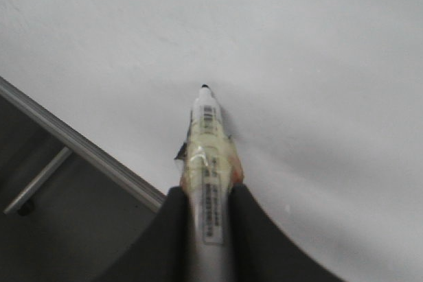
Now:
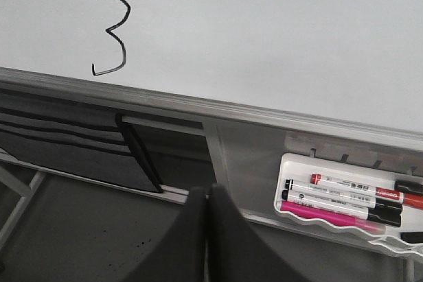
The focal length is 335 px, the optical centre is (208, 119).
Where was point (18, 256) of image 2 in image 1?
[49, 202]
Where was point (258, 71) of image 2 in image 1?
out of view
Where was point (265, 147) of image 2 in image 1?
out of view
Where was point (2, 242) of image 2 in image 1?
[36, 186]
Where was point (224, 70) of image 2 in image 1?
out of view
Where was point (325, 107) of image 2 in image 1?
out of view
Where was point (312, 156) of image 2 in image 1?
out of view
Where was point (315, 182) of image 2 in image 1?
out of view
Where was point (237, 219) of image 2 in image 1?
on the gripper
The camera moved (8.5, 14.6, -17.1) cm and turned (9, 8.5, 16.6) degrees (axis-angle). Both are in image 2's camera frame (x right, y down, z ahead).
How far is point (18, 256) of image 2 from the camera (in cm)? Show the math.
In image 1: (49, 202)
Lens distortion: small
With the camera's turn undone = (49, 202) rotated by (-9, -8.5, -16.6) degrees = (15, 328)
Disparity in y = 328 - 256 = 72 px
Pixels from centre = 328 - 119 = 209 px
Depth = (focal length * move down - pixels from centre * move ahead) / disparity = (335 * 14.6 - 209 * (-17.1)) / 72 = (4891 - (-3573.9)) / 72 = 8464.9 / 72 = 117.6 cm
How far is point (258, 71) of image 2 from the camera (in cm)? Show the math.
In image 1: out of view, so can't triangulate
Depth ~ 33.3 cm
